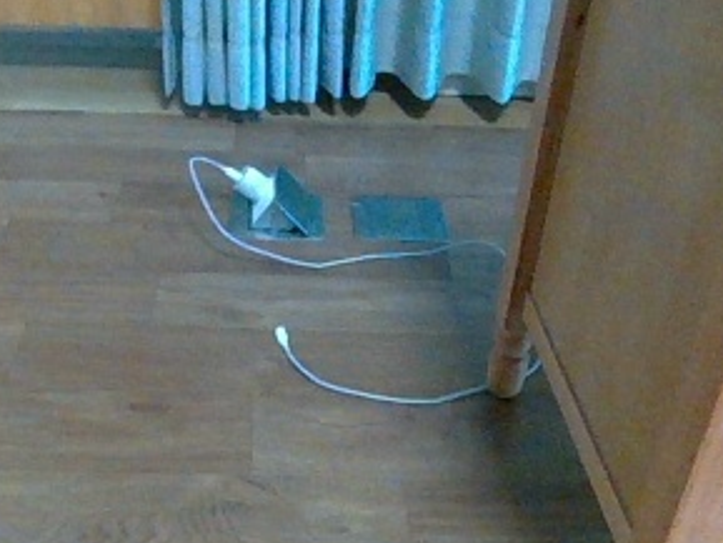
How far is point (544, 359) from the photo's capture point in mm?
884

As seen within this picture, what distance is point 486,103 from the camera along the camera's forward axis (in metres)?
1.68

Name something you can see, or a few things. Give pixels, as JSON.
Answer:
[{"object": "white cable", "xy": [336, 386]}]

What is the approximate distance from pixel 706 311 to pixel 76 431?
0.60 metres

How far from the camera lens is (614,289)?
0.69 metres

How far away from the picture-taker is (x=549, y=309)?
87.0 centimetres

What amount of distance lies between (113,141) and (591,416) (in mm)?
919

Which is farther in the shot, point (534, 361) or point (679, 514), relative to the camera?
point (534, 361)

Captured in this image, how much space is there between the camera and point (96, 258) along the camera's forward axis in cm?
116.1

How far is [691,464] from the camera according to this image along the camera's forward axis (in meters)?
0.55

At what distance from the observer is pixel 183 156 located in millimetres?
1418

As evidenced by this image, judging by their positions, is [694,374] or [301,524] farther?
[301,524]

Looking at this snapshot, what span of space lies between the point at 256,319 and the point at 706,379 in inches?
24.92

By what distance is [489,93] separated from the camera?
5.423 ft

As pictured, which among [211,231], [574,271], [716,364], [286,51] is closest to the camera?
[716,364]

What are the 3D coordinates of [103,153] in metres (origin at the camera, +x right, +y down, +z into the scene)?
(-0.367, -0.167, 1.403)

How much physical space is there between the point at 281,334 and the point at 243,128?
0.53 meters

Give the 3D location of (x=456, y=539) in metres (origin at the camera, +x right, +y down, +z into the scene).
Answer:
(0.079, 0.225, 0.838)
